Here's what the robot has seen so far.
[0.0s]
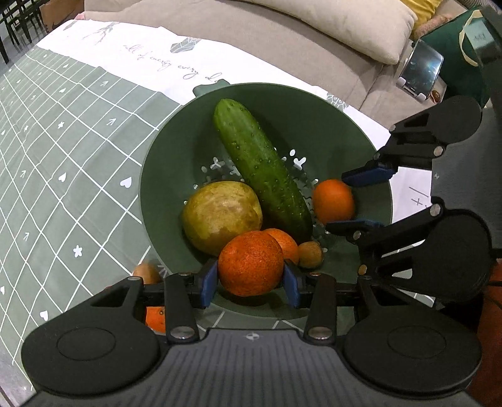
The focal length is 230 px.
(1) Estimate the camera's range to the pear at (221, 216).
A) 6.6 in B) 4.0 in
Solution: A) 6.6 in
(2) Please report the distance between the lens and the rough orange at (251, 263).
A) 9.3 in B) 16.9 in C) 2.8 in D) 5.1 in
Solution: D) 5.1 in
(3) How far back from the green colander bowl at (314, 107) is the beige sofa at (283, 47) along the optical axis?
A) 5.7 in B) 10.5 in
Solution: A) 5.7 in
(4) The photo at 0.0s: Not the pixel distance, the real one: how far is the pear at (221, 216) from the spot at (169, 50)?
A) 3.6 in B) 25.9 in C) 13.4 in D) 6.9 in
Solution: C) 13.4 in
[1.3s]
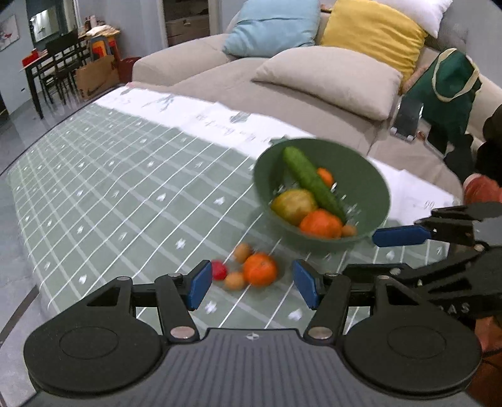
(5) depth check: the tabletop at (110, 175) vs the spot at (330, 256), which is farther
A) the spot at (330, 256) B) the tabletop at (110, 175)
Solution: B) the tabletop at (110, 175)
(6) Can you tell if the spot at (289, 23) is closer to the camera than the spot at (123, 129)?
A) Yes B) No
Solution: B) No
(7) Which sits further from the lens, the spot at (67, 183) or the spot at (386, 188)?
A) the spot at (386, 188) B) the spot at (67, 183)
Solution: B) the spot at (67, 183)
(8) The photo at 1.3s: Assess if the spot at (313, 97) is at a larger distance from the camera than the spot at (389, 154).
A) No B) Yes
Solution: B) Yes
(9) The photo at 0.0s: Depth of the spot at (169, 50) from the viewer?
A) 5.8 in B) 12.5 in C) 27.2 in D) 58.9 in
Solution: B) 12.5 in
